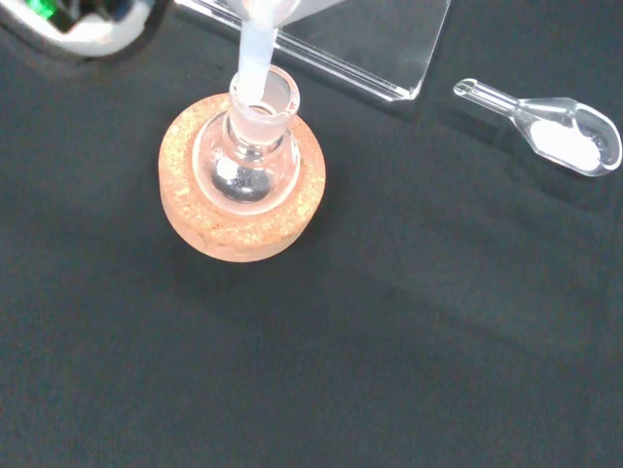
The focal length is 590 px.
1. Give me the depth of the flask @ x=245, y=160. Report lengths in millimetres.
About 255 millimetres.
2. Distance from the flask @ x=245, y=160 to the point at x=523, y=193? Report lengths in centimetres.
About 17.7 centimetres.
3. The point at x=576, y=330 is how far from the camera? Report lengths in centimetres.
About 32.8 centimetres.
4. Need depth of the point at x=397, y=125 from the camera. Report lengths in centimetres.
About 34.1 centimetres.
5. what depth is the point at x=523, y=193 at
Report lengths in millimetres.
About 347 millimetres.
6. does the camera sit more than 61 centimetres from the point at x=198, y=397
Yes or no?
No.
